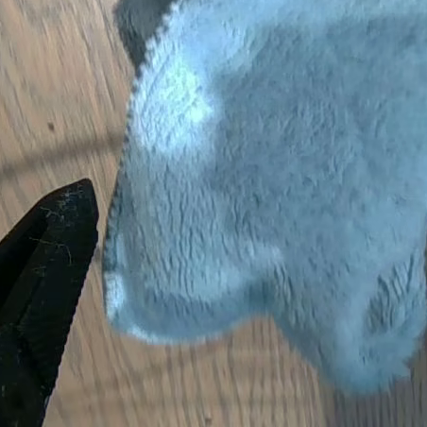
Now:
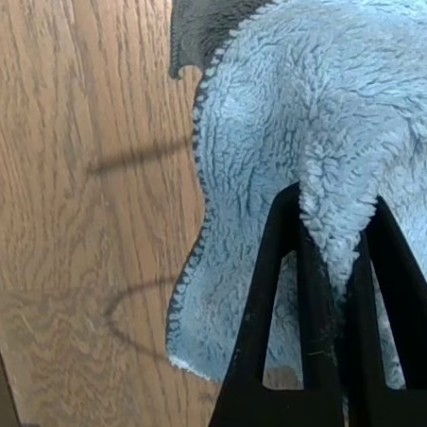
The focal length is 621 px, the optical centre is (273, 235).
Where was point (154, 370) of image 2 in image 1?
out of view
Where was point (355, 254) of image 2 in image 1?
moved
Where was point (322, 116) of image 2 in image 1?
moved
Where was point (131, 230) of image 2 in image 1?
out of view
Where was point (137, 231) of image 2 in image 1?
out of view
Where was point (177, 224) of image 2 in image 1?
out of view
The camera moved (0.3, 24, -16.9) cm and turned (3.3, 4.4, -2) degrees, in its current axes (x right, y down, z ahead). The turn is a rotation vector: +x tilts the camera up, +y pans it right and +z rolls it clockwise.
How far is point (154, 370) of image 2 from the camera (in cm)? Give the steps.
In image 1: out of view, so can't triangulate
Depth ≈ 55.6 cm
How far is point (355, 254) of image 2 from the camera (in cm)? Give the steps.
In image 1: it moved, so can't triangulate
Depth ≈ 11.2 cm
